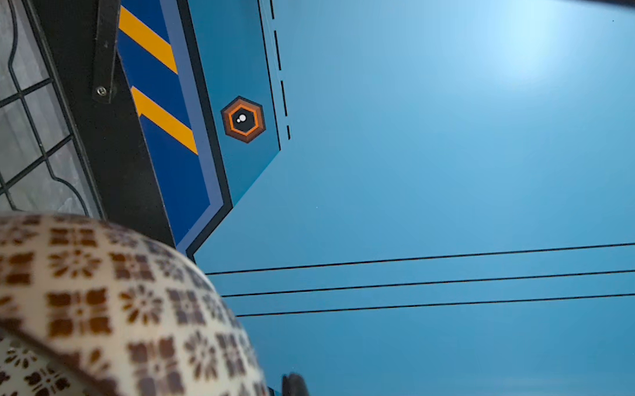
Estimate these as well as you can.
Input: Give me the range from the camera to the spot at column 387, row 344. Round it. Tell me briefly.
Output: It's roughly 0.56 meters from the lens.
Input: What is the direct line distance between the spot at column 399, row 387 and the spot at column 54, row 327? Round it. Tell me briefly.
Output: Approximately 0.63 meters.
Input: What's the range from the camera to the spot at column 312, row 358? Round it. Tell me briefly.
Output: Somewhere near 0.58 meters.
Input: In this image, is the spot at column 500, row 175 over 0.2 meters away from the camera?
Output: yes
